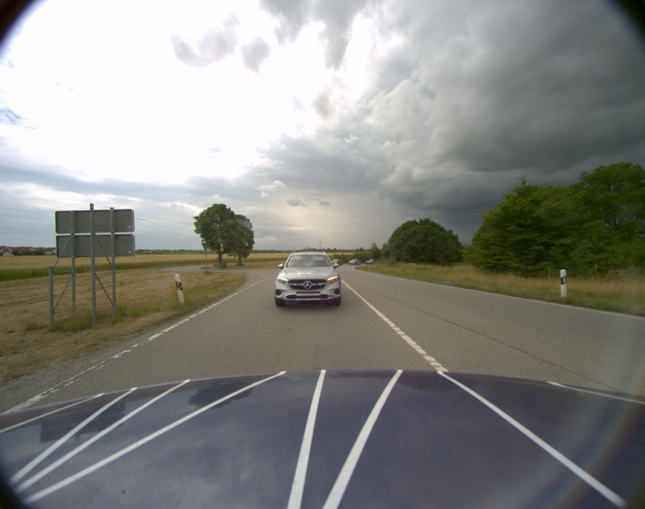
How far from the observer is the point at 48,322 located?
19.2ft

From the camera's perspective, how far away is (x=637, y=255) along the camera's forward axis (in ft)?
38.2

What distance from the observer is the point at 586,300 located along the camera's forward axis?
26.1 feet

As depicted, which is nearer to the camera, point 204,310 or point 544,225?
point 204,310

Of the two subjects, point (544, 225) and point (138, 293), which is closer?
point (138, 293)

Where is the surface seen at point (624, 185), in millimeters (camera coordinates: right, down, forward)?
(22690, -5428, 17085)

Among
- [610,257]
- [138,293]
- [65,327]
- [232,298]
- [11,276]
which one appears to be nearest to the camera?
[65,327]

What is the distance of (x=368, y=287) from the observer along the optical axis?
11.4 m

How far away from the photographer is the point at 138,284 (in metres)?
13.9

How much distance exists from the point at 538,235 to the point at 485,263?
3.23 meters

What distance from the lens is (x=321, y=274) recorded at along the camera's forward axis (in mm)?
6883

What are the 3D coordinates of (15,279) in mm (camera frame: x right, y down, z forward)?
(-21414, 1600, 15721)

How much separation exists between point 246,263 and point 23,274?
83.8 feet

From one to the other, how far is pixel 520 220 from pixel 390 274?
10237mm

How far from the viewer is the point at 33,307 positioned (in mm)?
8285

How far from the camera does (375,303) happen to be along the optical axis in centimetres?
745

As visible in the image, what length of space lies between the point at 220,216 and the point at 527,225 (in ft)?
99.1

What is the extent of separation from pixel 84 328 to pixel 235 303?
3.60 meters

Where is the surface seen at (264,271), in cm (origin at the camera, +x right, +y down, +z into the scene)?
(-596, 149, 2273)

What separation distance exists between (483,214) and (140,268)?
3778 centimetres

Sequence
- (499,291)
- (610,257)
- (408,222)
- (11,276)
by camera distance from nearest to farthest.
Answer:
(499,291) → (610,257) → (11,276) → (408,222)

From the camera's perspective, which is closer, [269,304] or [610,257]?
[269,304]

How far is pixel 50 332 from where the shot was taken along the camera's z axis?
5.13m
